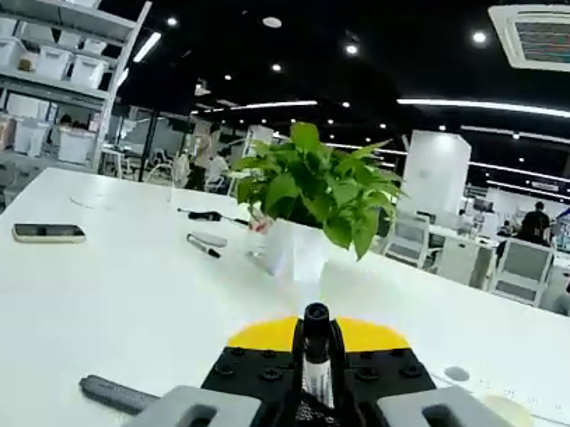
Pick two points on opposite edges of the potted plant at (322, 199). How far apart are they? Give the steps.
Actual size: about 25.4 cm
Opposite edges: (291, 131), (345, 248)
Apparent size = sqrt((345 - 291)^2 + (248 - 131)^2) = 129 px
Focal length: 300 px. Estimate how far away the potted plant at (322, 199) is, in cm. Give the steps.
Depth = focal length * actual size / apparent size = 300 * 25.4 / 129 = 59.1 cm
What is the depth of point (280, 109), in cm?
505.6
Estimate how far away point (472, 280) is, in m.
2.740
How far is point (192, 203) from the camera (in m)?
1.231
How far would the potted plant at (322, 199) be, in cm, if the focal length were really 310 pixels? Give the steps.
Depth = focal length * actual size / apparent size = 310 * 25.4 / 129 = 61.0 cm
